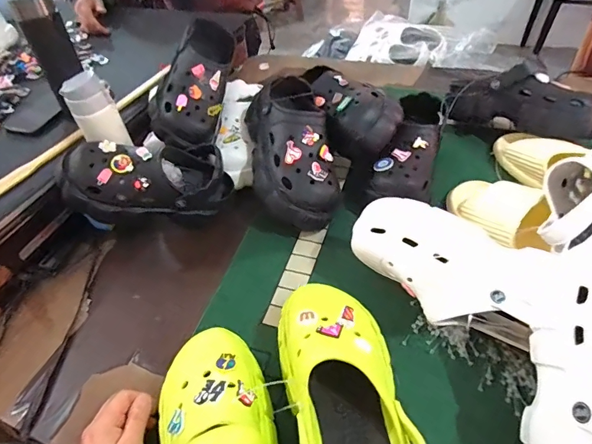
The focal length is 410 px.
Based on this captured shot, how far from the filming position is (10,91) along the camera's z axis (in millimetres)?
811

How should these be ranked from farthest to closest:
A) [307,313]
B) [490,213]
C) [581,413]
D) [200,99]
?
[200,99] → [490,213] → [307,313] → [581,413]

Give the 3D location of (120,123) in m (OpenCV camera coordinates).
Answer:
(-0.290, -0.162, 0.660)

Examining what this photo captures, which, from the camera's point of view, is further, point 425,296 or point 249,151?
point 249,151

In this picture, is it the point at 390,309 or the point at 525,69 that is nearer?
the point at 390,309

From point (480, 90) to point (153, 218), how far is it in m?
0.61

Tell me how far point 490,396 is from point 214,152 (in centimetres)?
48.3

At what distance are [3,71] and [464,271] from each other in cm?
99.9

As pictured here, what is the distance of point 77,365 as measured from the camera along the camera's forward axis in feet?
1.70

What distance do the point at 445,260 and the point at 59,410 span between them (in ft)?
1.60

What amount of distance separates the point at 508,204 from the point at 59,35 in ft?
2.40

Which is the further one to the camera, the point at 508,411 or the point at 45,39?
the point at 45,39

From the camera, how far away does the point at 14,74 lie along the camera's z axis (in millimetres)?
865

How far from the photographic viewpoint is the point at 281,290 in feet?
1.89

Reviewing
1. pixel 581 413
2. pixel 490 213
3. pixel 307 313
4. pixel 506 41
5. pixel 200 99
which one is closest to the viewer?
pixel 581 413

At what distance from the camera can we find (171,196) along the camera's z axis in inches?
23.38

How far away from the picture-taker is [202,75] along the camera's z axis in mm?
655

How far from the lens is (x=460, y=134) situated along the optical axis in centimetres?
78.7

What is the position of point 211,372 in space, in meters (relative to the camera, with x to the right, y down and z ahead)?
(-0.084, 0.148, 0.401)

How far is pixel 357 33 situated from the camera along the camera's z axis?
1226mm

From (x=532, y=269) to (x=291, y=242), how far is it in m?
0.32

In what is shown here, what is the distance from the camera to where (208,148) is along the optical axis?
2.078 feet

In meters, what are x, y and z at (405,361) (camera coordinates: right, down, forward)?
(0.129, 0.165, 0.493)
